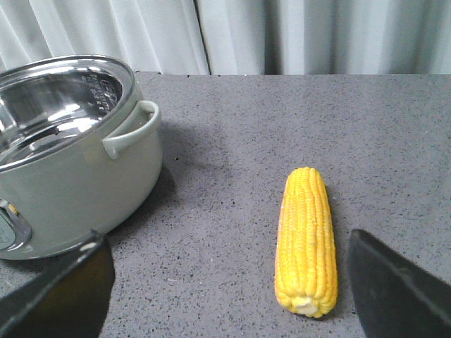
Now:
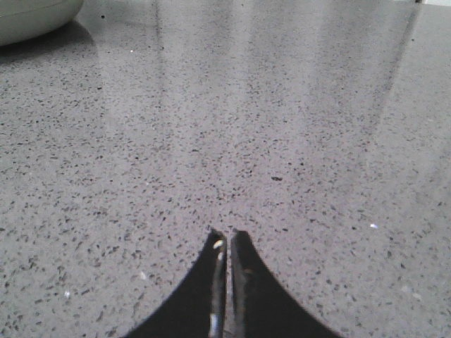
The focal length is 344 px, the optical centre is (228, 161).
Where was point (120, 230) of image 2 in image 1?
out of view
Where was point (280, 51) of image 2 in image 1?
[339, 191]
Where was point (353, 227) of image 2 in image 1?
out of view
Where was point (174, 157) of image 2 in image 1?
out of view
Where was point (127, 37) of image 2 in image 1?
[202, 190]
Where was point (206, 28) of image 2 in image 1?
[266, 162]
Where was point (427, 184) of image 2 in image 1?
out of view
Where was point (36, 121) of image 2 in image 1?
[153, 331]
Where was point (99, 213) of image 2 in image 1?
out of view
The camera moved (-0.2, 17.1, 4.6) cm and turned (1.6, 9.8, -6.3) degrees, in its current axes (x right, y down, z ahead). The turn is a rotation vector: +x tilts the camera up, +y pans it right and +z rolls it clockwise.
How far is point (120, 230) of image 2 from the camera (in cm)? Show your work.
In image 1: out of view, so can't triangulate
Estimated depth: about 16.6 cm
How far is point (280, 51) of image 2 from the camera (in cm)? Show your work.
In image 1: (339, 191)
Lens distortion: small
Corrected for the turn = (339, 191) rotated by (-1.6, -9.8, 6.3) degrees = (273, 208)
Parallax in y = 208 - 51 = 157 px
Pixels from centre = 208 - 161 = 47 px
Depth = (focal length * move down - pixels from centre * move ahead) / parallax = (344 * 17.1 - 47 * 4.6) / 157 = (5882.4 - 216.2) / 157 = 5666.2 / 157 = 36.1 cm
